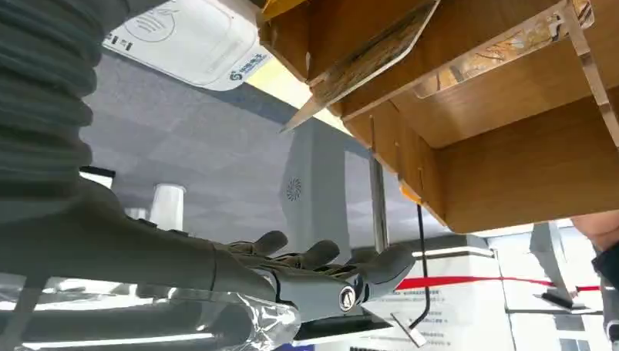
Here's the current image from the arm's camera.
Tell me how far into the scene the box near column 509, row 153 sits, measured from the camera. Use cm. No need to be exact. Number only. Answer: 20
How far off is the surface at column 277, row 77 from whoever took this picture? Use cm. No need to be exact. Number only. Answer: 28
Distance between the box near column 509, row 153 and the surface at column 203, row 25 please
Use cm. No need to be exact. Number only. Answer: 20
What depth would a depth sensor at the camera report for the surface at column 514, row 240? Use cm. No need to be exact. Number only. Answer: 494
How far from the surface at column 577, row 129 is the surface at column 514, row 240? Use cm. No need to be exact. Number only. Answer: 569
nearer the camera? the surface at column 586, row 316 or the surface at column 203, row 25 Answer: surface at column 203, row 25
